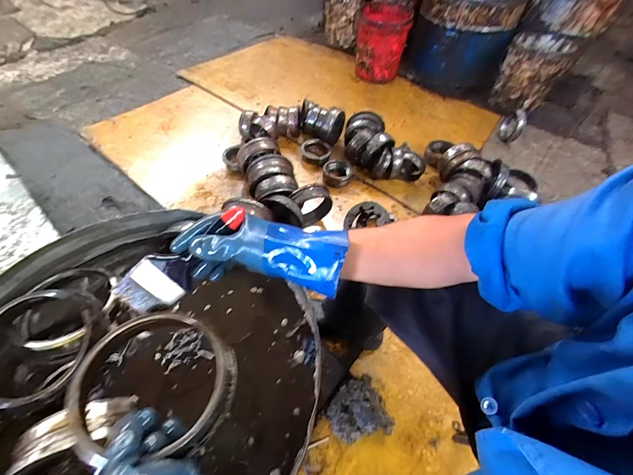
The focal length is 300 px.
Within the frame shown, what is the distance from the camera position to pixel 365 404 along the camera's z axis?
741 millimetres

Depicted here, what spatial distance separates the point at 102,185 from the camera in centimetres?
120.6

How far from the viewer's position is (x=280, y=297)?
58.2 centimetres

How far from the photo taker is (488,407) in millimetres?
383

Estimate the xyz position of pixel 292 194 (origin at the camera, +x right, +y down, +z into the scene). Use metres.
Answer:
(-0.085, -0.153, 1.045)

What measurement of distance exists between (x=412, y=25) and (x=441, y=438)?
2.081m

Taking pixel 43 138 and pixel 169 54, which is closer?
pixel 43 138

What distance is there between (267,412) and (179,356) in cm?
17.6

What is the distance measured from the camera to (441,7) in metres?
1.781

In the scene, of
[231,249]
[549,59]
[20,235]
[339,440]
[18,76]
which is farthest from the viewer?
[18,76]

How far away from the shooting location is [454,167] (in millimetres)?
1253

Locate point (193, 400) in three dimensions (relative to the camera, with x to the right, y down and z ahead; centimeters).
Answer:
(-19.4, 25.5, 46.9)

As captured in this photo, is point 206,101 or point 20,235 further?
point 206,101

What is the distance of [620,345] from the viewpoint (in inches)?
9.42

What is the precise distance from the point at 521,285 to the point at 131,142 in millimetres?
1658

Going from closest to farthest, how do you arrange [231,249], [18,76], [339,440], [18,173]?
[231,249] → [339,440] → [18,173] → [18,76]

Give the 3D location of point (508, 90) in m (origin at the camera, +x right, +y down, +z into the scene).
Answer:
(1.103, -0.845, 1.713)

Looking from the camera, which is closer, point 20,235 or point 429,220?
point 429,220

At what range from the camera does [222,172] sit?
1.348 meters

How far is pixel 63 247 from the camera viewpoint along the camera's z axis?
0.564m

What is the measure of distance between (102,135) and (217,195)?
675 mm

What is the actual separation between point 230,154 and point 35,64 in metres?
1.563

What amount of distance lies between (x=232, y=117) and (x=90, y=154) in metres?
0.731
